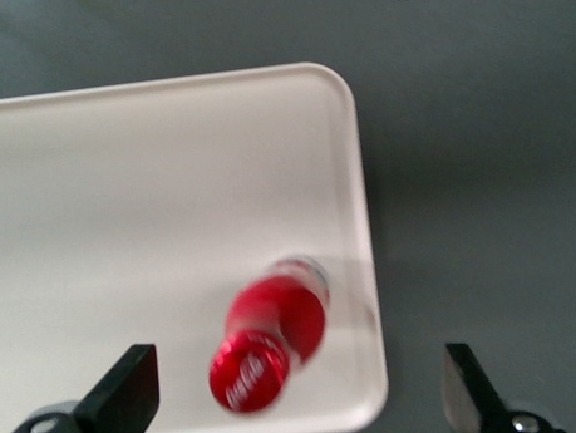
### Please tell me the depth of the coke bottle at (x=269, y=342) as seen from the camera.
The coke bottle at (x=269, y=342) lies at roughly 181 mm from the camera.

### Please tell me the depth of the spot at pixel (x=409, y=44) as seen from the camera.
The spot at pixel (x=409, y=44) lies at roughly 351 mm from the camera.

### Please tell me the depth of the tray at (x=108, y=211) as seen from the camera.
The tray at (x=108, y=211) lies at roughly 372 mm from the camera.

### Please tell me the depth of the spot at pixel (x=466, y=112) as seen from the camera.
The spot at pixel (x=466, y=112) lies at roughly 348 mm from the camera.

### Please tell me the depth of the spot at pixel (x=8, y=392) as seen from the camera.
The spot at pixel (x=8, y=392) lies at roughly 381 mm from the camera.

